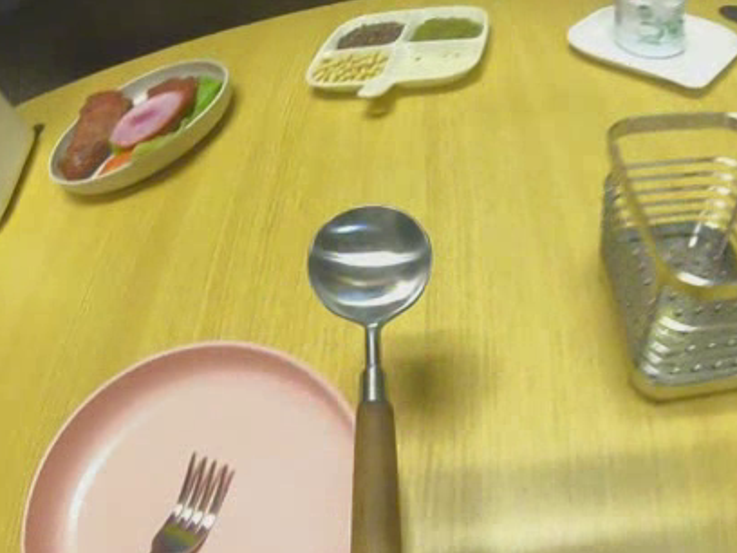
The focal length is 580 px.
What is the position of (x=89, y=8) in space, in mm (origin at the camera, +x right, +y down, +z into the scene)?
(-382, -438, 654)

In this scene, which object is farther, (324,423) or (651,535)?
(324,423)

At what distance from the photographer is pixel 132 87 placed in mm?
568

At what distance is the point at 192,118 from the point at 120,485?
36.6 cm

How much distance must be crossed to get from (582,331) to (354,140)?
0.244m

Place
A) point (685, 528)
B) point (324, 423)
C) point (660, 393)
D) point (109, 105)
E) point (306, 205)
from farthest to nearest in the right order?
point (109, 105)
point (306, 205)
point (324, 423)
point (660, 393)
point (685, 528)

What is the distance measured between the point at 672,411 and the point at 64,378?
364 mm

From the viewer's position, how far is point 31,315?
0.401m

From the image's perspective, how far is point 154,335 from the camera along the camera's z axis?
1.152ft

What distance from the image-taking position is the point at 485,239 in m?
0.332

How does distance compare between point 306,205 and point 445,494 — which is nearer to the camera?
point 445,494

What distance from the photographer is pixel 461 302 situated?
30.7 cm

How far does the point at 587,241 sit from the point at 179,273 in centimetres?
26.1

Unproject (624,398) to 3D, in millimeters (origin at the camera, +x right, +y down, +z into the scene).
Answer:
(119, 62, 246)

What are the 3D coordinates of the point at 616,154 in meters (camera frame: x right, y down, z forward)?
(0.101, -0.060, 0.221)

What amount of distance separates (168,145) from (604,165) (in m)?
0.331

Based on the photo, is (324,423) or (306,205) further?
(306,205)

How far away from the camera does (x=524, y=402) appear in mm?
259

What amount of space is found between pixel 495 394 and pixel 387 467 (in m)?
0.126

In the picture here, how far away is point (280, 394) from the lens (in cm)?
28.0

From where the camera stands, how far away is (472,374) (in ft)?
0.905

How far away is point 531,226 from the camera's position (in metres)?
0.329

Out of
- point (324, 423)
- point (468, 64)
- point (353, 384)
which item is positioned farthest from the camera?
point (468, 64)
